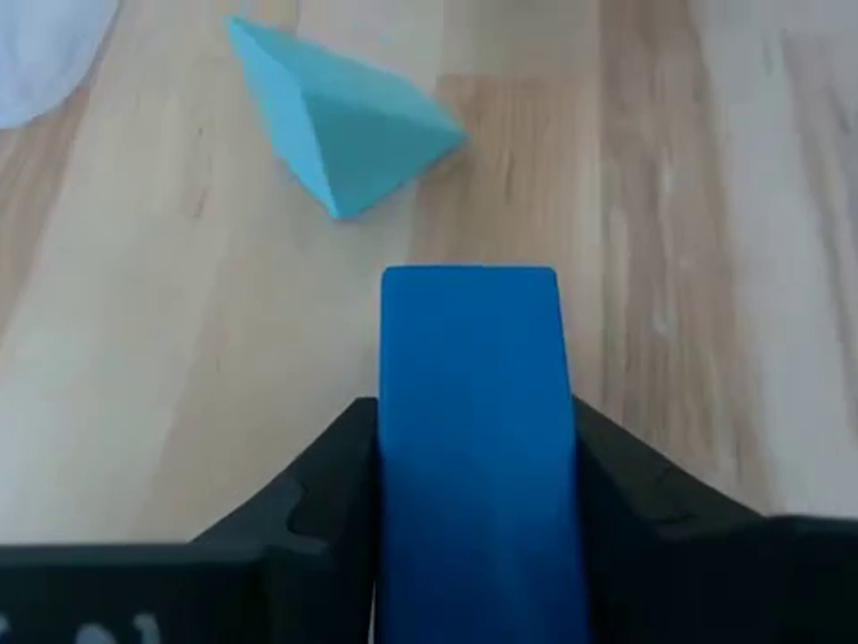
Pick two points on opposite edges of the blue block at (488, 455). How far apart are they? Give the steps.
True size: about 2.8 cm
Edge pixels: (381, 455), (574, 455)
Size in the image = 574 - 381 = 193 px
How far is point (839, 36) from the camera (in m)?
0.174
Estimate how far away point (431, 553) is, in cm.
7.7
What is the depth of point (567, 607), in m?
0.077
